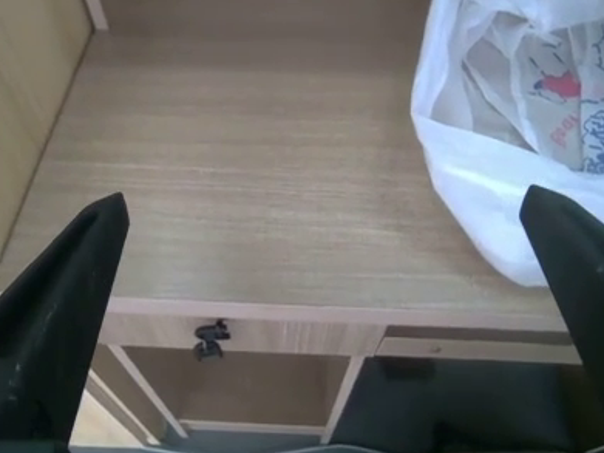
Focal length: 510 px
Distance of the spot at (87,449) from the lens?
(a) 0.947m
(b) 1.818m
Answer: (a) 0.947m
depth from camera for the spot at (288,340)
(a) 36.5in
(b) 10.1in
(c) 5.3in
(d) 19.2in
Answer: (d) 19.2in
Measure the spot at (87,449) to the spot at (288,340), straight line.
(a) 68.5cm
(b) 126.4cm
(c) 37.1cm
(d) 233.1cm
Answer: (a) 68.5cm
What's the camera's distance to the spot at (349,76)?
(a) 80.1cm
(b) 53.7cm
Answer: (b) 53.7cm
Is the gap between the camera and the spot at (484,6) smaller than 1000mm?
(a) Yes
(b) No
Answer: (a) Yes
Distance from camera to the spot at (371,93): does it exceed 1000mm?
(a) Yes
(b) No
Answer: (b) No
